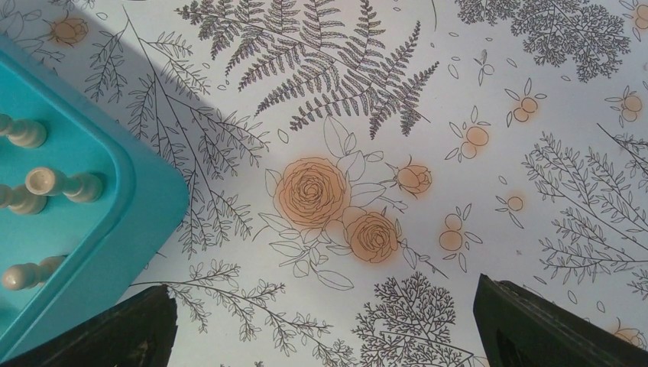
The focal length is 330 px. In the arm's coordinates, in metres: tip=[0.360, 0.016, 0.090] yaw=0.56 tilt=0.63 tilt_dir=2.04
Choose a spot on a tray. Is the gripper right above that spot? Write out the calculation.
Tray: at (102, 173)
Going straight down, the gripper lands at: (324, 277)
Gap right in the image: about -0.123 m
Gap up in the image: about 0.056 m
Image right, in the arm's axes = (cos(yaw), sin(yaw)) = (cos(0.56), sin(0.56)) = (0.847, 0.531)
Image up, in the arm's axes = (-sin(yaw), cos(yaw)) = (-0.531, 0.847)
Move = gap right * image right + gap up * image up = -0.123 * (0.847, 0.531) + 0.056 * (-0.531, 0.847) = (-0.134, -0.018) m
Goal = tip + move = (0.360, 0.016) + (-0.134, -0.018) = (0.226, -0.002) m
Distance to move = sqrt((-0.134)^2 + (-0.018)^2) = 0.135 m
Lined up (within 0.02 m)? 0.135 >= 0.02, so no
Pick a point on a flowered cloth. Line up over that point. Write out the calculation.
Flowered cloth: at (367, 191)
Going straight down, the gripper lands at: (324, 277)
Gap right in the image: about 0.023 m
Gap up in the image: about 0.046 m
Image right, in the arm's axes = (cos(yaw), sin(yaw)) = (cos(0.56), sin(0.56)) = (0.847, 0.531)
Image up, in the arm's axes = (-sin(yaw), cos(yaw)) = (-0.531, 0.847)
Move = gap right * image right + gap up * image up = 0.023 * (0.847, 0.531) + 0.046 * (-0.531, 0.847) = (-0.005, 0.051) m
Goal = tip + move = (0.360, 0.016) + (-0.005, 0.051) = (0.355, 0.067) m
Distance to move = sqrt((-0.005)^2 + 0.051^2) = 0.051 m
Lined up already (within 0.02 m)? 0.051 >= 0.02, so no
